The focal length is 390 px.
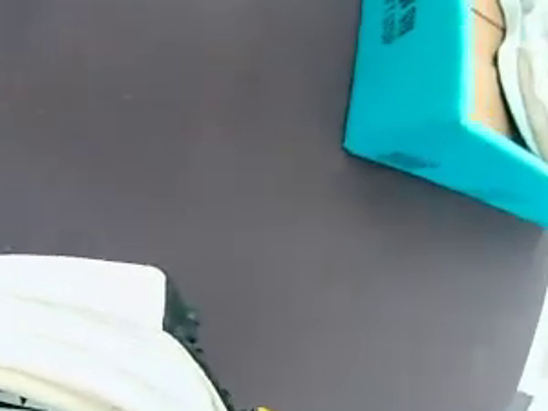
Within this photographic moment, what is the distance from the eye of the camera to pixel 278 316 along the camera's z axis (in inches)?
11.95

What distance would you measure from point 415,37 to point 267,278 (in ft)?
0.696

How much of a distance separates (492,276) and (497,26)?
0.291 meters

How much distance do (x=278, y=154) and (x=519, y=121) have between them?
0.266 meters

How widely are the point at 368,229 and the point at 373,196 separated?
0.029 m

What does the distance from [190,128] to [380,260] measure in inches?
7.61

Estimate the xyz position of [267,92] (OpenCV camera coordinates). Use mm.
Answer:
(-4, -91, 300)

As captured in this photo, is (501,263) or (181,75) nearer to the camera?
(181,75)

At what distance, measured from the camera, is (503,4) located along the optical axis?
35.7 centimetres

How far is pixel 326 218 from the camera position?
314 mm

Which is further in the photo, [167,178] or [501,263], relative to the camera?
[501,263]

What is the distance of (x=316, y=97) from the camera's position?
0.311 meters

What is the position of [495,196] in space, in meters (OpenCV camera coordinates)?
(0.206, -0.016, 0.316)

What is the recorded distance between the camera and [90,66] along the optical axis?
0.263 m

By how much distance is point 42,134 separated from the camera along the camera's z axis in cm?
25.3

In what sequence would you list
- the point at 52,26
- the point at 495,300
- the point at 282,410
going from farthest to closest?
the point at 495,300 → the point at 282,410 → the point at 52,26

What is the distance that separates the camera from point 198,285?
286 millimetres

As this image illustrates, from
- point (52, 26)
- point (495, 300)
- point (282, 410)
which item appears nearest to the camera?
point (52, 26)

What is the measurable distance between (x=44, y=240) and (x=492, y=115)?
43.7 centimetres

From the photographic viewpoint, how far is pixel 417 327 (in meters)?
0.342

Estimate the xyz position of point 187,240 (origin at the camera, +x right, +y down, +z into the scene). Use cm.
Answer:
(-6.5, 2.6, 28.4)

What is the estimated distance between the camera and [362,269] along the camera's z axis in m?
0.324

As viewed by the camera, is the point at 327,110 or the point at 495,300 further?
the point at 495,300
